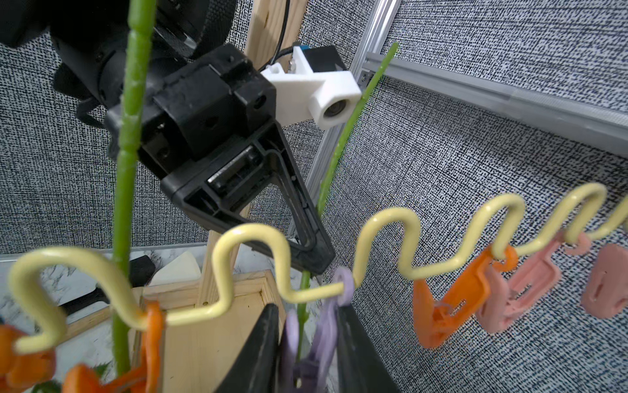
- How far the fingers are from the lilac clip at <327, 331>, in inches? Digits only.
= 0.5
